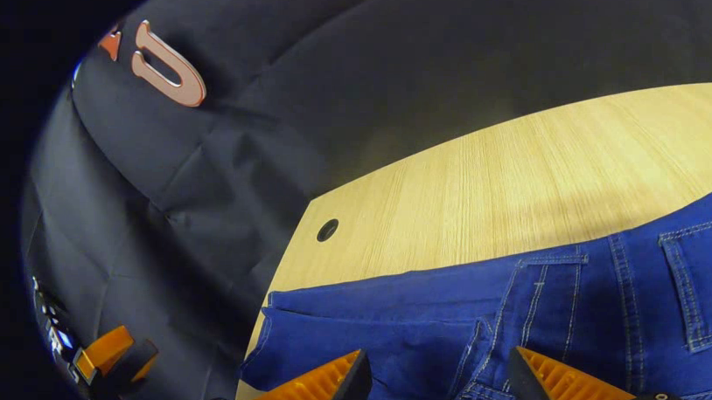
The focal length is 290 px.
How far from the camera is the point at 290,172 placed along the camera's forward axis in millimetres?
582

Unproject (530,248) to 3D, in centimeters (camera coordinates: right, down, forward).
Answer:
(16.0, 4.9, 22.1)

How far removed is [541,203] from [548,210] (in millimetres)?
16

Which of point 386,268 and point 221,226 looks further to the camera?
point 221,226

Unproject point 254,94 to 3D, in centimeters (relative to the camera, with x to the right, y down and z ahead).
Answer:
(-18.9, -21.0, 44.2)

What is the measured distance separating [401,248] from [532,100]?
1.051 ft

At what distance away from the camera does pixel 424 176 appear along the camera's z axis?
1.437 feet

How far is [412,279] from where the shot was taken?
0.924 feet

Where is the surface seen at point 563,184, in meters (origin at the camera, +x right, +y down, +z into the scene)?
(0.220, -0.027, 0.245)

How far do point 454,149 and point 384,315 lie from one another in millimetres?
321

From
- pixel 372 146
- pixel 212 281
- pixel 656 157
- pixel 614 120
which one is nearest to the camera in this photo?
pixel 656 157

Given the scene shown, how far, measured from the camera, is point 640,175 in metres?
0.18

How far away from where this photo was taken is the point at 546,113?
357 mm

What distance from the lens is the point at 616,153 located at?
218 mm

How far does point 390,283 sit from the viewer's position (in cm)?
30.1

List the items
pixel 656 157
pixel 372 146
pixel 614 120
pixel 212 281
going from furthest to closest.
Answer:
pixel 212 281
pixel 372 146
pixel 614 120
pixel 656 157

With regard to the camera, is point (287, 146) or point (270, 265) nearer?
point (287, 146)

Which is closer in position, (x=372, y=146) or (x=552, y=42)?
(x=552, y=42)

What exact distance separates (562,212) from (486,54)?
0.26 m

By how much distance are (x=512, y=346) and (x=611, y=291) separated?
7.7 cm

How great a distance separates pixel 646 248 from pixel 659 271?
2.8cm

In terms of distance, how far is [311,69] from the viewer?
1.274 feet

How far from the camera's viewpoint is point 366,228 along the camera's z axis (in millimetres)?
438
